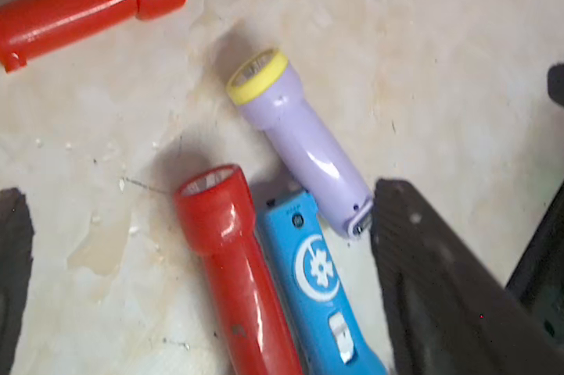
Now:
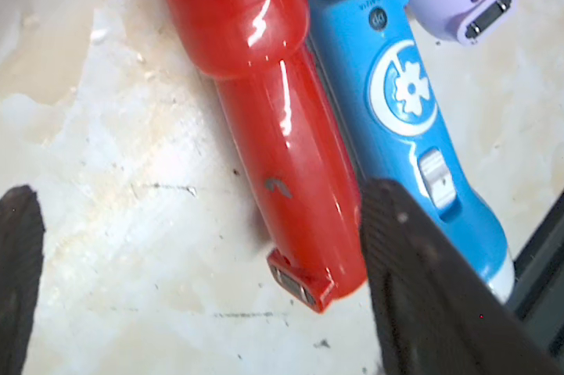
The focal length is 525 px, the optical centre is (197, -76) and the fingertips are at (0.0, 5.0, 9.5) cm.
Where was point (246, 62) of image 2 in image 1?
[219, 244]
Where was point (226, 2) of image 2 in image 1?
[208, 204]
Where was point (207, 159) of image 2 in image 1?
[196, 322]
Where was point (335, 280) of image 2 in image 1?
out of view
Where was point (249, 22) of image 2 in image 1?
[220, 217]
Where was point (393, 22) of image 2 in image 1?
[308, 222]
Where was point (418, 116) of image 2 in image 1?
[326, 287]
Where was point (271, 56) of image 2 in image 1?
[234, 239]
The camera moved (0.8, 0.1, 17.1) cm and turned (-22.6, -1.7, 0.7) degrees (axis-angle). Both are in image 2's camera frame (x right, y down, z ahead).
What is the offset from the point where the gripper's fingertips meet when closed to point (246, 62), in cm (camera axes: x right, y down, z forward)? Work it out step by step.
In image 1: (219, 244)
Lens distortion: small, but non-square pixels can throw off triangulation
Estimated depth ≈ 16.6 cm
Right of the camera ≈ 1.6 cm
Down from the camera ≈ 4.1 cm
Offset = (right, down, depth) − fingertips = (1.6, 4.1, 16.6) − (0.0, 5.0, 9.5) = (1.6, -0.9, 7.1) cm
Would the fingertips close on that exact spot? no
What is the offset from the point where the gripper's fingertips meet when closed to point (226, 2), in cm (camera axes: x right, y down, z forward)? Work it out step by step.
In image 1: (208, 204)
Lens distortion: small, but non-square pixels can throw off triangulation
Estimated depth ≈ 16.1 cm
Right of the camera ≈ 0.9 cm
Down from the camera ≈ 2.2 cm
Offset = (right, down, depth) − fingertips = (0.9, 2.2, 16.1) − (0.0, 5.0, 9.5) = (0.9, -2.8, 6.6) cm
Would the fingertips close on that exact spot? no
